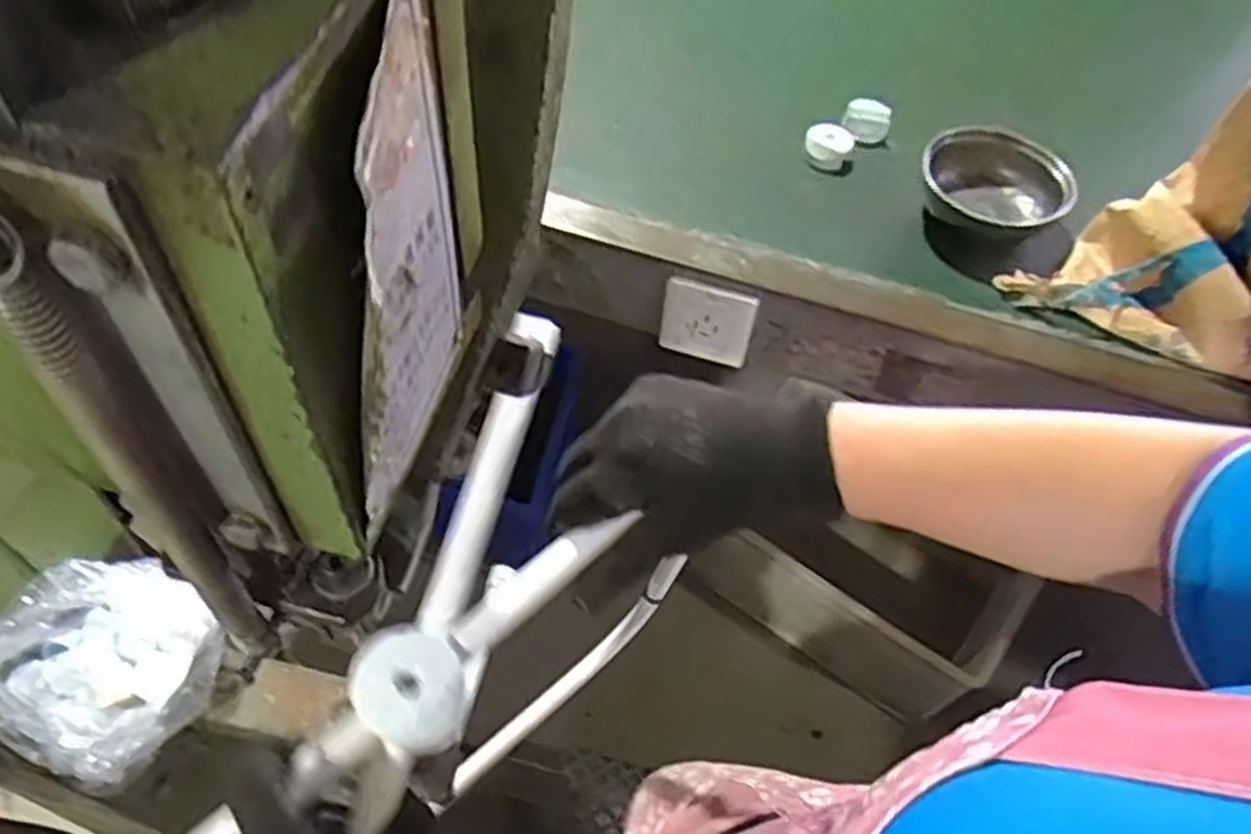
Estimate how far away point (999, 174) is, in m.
0.837
